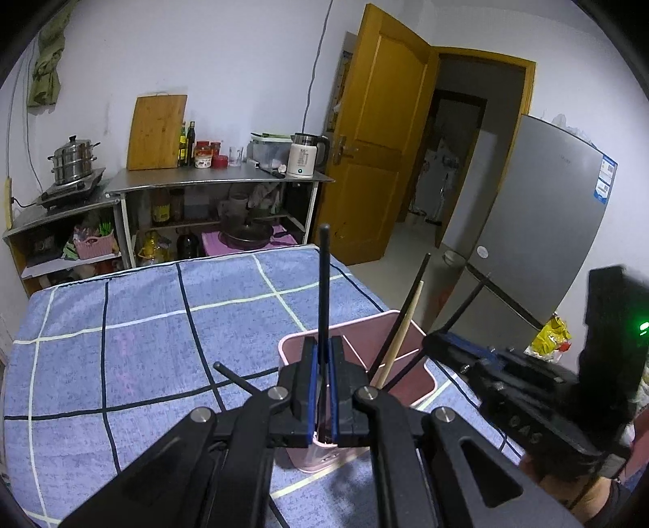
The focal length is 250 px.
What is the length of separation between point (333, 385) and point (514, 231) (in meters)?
1.09

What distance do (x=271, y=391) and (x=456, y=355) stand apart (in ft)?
0.40

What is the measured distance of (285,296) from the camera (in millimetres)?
464

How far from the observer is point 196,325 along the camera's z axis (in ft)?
1.16

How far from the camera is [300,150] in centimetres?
114.1

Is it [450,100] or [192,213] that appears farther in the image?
[450,100]

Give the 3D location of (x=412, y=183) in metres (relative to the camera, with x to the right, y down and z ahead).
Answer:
(1.249, -1.299, 3.057)

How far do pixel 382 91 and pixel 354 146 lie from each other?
17.13 inches

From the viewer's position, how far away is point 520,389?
3.68 inches

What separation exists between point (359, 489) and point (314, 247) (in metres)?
0.53

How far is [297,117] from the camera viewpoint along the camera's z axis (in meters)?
1.42

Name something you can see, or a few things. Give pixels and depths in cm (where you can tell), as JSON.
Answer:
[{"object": "grey fridge", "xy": [534, 227]}, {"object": "kettle", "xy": [304, 156], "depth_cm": 115.7}, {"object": "wooden chopstick", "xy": [401, 332], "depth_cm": 19.2}, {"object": "cloth-covered table", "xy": [142, 345], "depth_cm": 29.5}, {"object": "pink utensil holder", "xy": [364, 336], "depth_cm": 26.1}, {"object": "black chopstick", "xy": [323, 284]}]

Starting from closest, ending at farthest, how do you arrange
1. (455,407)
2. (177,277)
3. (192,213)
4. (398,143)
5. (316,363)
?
(316,363), (455,407), (177,277), (192,213), (398,143)

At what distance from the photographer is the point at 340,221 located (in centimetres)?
167.3

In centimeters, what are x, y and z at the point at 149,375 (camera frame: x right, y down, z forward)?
(-23.2, 13.0, 26.2)

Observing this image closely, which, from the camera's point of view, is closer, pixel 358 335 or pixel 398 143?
pixel 358 335

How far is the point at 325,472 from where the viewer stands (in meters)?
0.22

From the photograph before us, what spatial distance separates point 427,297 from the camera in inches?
73.91
